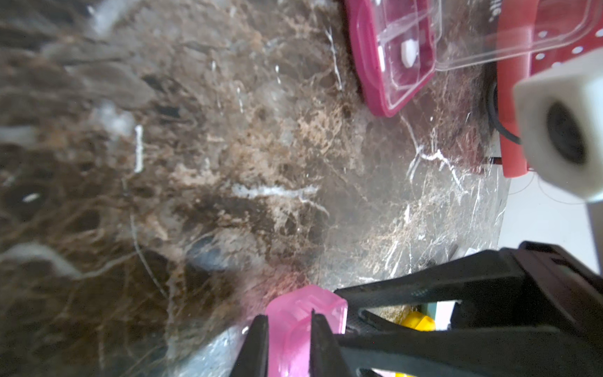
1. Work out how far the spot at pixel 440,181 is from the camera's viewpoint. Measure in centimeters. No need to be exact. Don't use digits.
Twenty-four centimetres
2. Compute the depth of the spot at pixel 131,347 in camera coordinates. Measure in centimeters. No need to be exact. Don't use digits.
Seven centimetres
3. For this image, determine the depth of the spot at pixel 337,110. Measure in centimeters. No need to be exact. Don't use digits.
Twelve centimetres
